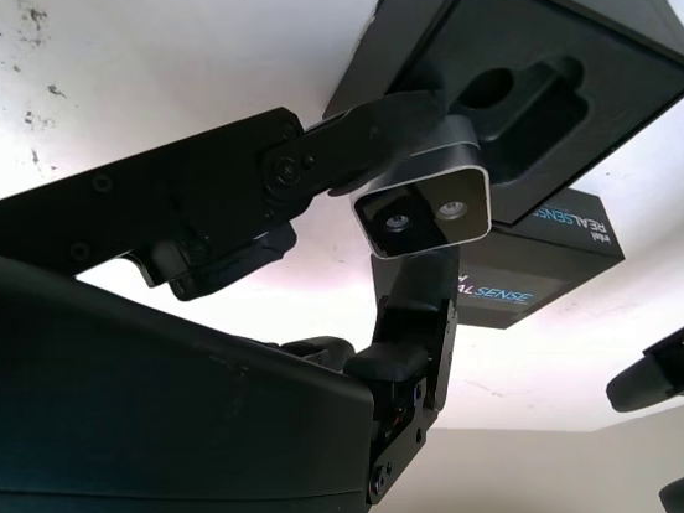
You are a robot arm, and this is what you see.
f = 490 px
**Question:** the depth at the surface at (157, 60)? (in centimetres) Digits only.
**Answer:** 17.0

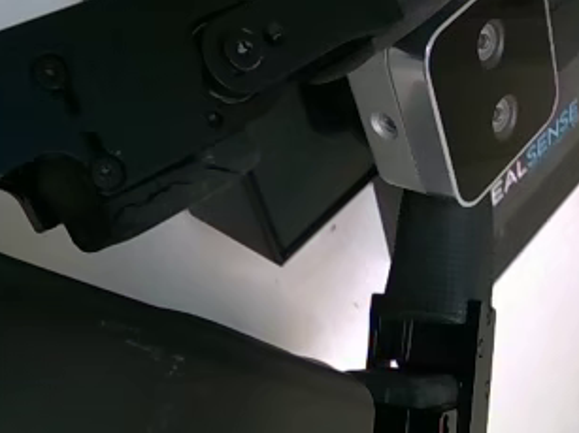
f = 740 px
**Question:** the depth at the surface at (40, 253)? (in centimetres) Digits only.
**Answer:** 17.8

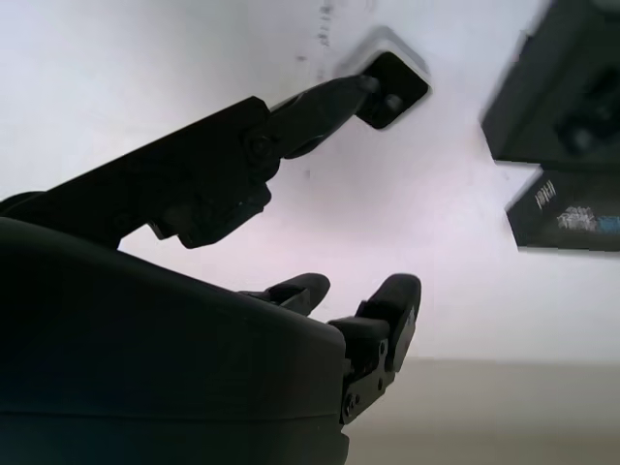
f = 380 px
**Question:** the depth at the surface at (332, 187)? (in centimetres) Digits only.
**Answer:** 31.3

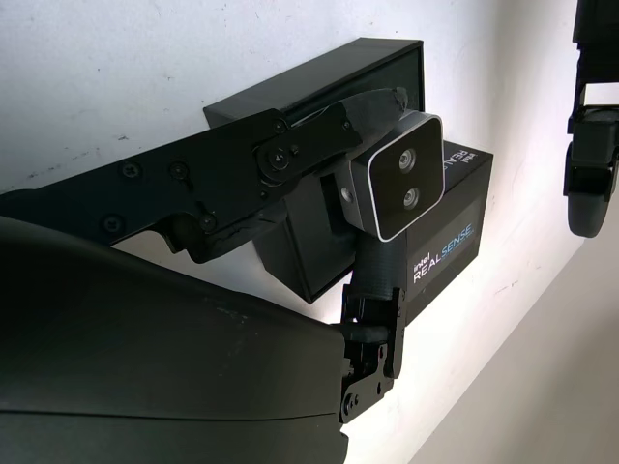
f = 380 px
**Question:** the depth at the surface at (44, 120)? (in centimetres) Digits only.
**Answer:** 11.4

